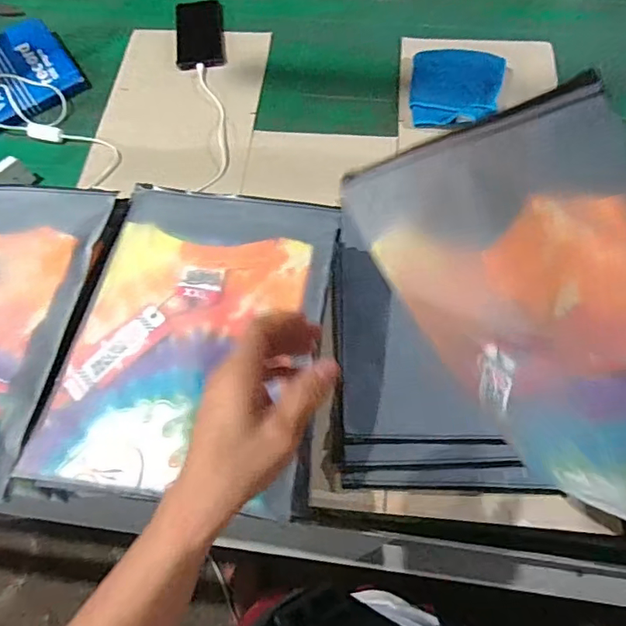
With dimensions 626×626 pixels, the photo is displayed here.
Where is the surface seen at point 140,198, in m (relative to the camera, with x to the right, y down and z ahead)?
(-0.212, -0.141, 0.603)

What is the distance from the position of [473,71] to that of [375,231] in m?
0.526

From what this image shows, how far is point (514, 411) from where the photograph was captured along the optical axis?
1.294ft

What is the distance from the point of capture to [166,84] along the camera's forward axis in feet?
2.679

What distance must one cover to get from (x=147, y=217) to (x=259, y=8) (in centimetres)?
51.9

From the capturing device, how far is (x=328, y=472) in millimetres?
583

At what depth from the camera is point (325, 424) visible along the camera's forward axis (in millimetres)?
605

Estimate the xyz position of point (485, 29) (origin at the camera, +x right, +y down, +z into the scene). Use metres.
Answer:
(0.300, -0.493, 0.811)

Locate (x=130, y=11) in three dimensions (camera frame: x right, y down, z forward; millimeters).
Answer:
(-332, -553, 877)

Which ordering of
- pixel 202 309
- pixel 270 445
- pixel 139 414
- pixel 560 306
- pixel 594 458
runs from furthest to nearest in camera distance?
pixel 202 309 → pixel 139 414 → pixel 594 458 → pixel 270 445 → pixel 560 306

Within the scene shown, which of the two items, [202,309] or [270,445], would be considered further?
[202,309]

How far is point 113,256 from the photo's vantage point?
565mm

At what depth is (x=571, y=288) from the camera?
0.811ft

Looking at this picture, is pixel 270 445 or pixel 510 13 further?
pixel 510 13

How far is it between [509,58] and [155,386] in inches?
29.20

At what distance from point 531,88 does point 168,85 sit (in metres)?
0.606

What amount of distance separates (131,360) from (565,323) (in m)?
0.401

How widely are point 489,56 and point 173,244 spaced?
23.48 inches

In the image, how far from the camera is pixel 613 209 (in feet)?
0.651

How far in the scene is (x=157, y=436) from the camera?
46.4cm

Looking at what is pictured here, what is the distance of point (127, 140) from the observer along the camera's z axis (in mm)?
787

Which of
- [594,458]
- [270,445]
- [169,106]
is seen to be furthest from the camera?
[169,106]

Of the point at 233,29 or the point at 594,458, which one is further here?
the point at 233,29
